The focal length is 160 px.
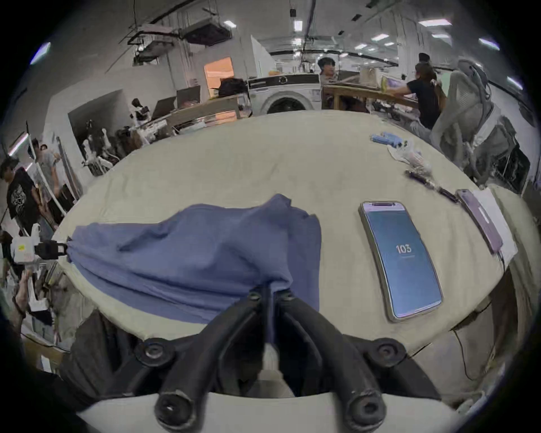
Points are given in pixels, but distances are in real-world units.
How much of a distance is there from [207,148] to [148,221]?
0.345m

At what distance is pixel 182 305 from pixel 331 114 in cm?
98.2

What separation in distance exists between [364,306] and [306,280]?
0.063m

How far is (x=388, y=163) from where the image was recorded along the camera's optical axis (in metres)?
0.279

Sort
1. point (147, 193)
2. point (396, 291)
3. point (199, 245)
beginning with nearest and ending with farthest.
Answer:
1. point (396, 291)
2. point (199, 245)
3. point (147, 193)

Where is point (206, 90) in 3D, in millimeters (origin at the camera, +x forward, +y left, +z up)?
(4472, 2418, 4746)

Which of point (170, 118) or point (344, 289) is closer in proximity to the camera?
point (344, 289)

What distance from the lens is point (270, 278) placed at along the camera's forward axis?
0.121 m

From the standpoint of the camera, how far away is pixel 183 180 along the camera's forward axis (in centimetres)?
33.6

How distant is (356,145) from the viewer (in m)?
0.354

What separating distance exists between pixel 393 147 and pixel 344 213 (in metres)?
0.363

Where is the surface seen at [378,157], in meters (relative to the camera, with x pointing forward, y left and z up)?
(0.301, -0.251, 0.138)

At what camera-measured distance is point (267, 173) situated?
0.294 m

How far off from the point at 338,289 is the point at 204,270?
0.126m

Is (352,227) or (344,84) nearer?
(352,227)

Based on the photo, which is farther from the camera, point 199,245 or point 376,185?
point 376,185

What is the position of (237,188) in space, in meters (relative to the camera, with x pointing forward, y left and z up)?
(0.272, 0.058, 0.049)

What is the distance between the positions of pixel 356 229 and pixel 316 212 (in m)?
0.057

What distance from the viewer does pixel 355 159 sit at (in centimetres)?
29.9

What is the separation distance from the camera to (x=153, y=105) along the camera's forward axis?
3.361 meters

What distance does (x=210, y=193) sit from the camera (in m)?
0.274

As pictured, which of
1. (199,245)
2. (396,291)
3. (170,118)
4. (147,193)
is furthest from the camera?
(170,118)

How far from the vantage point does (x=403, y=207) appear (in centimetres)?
17.9
